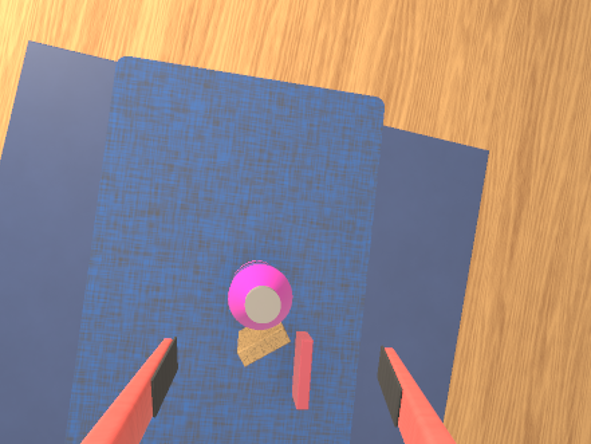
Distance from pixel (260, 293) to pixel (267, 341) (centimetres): 8.2 centimetres
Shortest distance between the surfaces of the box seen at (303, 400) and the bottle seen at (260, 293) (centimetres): 4.4 centimetres
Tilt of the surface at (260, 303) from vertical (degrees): 90 deg
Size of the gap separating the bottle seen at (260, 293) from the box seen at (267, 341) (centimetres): 0.8 centimetres
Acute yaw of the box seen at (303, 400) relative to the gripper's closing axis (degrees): 88 deg
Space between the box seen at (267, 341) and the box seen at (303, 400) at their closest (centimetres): 2.1 centimetres
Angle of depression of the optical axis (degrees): 81 deg
